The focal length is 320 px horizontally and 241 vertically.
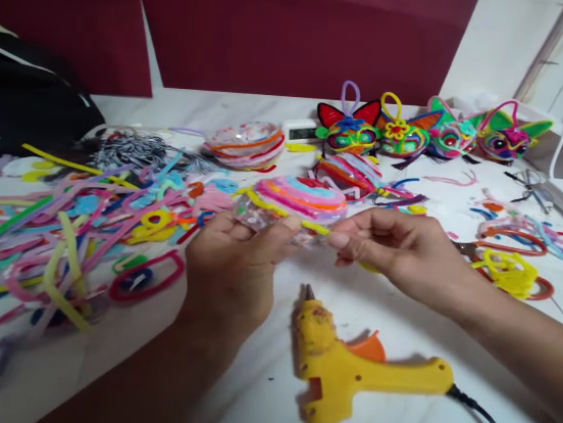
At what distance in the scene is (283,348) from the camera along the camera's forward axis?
29.3 cm

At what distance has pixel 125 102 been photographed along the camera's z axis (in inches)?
23.40

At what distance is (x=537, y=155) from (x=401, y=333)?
20.12 inches

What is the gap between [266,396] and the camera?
10.42 inches

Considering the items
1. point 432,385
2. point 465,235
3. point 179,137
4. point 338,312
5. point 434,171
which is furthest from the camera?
point 179,137

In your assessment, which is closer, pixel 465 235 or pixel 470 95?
pixel 465 235

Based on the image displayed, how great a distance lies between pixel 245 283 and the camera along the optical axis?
23.1 cm

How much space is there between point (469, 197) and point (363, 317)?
0.288 meters

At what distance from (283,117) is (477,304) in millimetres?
500

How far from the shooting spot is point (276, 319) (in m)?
0.313

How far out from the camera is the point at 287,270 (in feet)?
1.177

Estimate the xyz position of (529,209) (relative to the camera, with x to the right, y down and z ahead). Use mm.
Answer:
(365, 1, 408)

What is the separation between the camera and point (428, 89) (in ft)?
1.813

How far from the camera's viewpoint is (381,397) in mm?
255

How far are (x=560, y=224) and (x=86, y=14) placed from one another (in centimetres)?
77.3

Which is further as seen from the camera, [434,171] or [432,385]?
[434,171]

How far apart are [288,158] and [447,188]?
0.884 feet

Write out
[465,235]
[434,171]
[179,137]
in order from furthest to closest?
[179,137] → [434,171] → [465,235]

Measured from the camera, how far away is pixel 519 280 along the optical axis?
29.2cm

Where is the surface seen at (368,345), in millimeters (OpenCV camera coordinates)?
(74, 143, 275)

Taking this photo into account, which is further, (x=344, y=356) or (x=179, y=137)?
(x=179, y=137)

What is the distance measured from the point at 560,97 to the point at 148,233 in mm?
744

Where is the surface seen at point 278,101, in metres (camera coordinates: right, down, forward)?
(-0.005, -0.268, 0.575)
